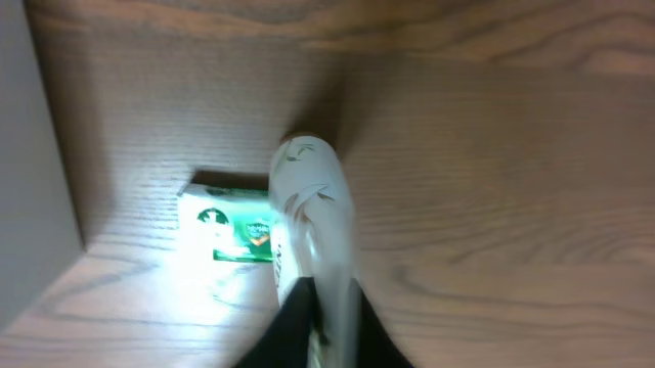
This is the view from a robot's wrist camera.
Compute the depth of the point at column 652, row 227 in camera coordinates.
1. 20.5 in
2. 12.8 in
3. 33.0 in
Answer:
2.
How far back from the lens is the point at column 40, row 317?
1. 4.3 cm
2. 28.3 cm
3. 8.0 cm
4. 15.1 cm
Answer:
2.
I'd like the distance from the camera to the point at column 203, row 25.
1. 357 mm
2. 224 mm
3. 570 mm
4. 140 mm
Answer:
2.
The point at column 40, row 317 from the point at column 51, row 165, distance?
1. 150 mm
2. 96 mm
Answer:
1.
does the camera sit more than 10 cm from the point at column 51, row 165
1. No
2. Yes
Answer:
2.
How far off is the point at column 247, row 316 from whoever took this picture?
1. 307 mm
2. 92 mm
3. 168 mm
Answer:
1.
